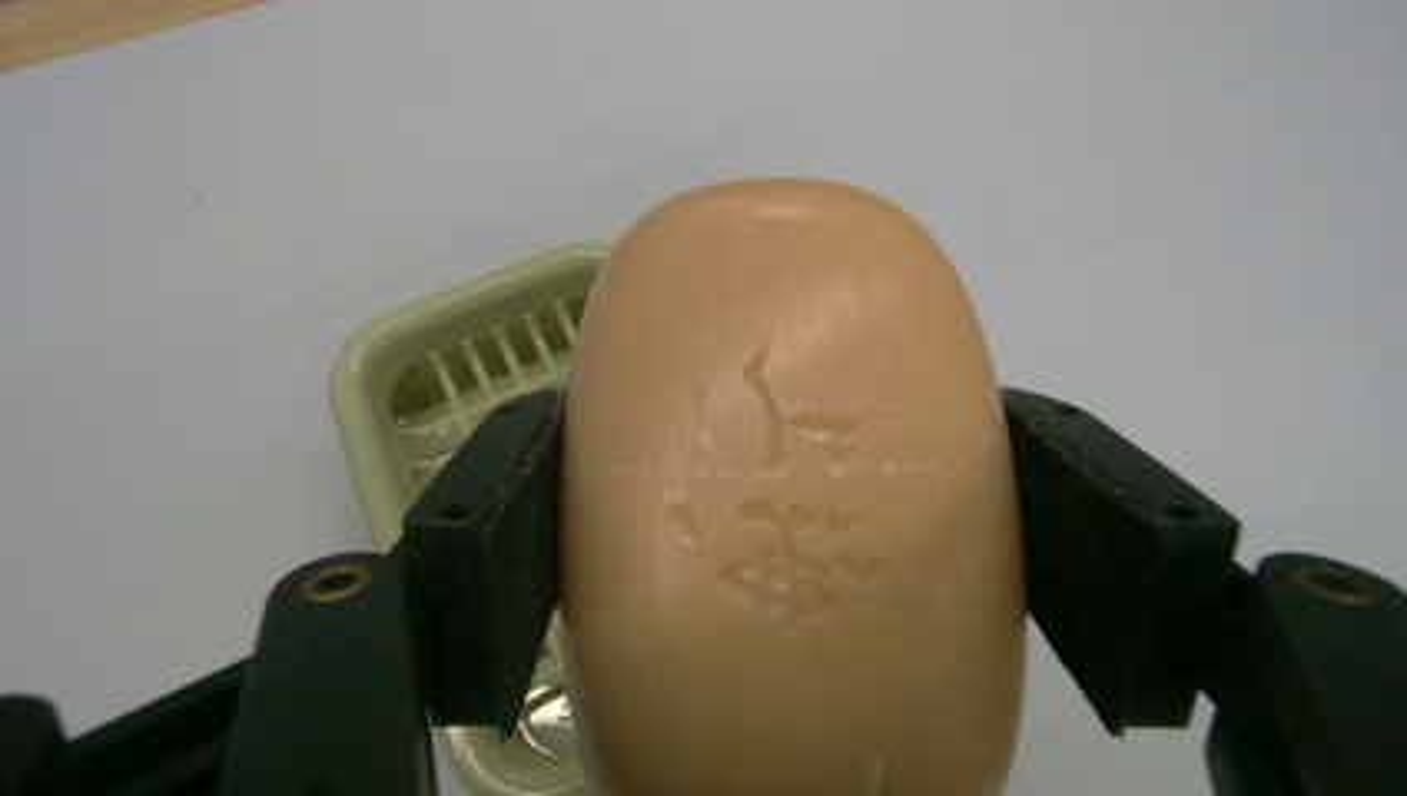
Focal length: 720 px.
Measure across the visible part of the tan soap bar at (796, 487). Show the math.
True size: about 5.0 cm
Edges: (565, 487), (1013, 487)
Size in pixels = 1013 - 565 = 448 px
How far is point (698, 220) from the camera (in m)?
0.087
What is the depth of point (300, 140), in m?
0.243
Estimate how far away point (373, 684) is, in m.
0.053
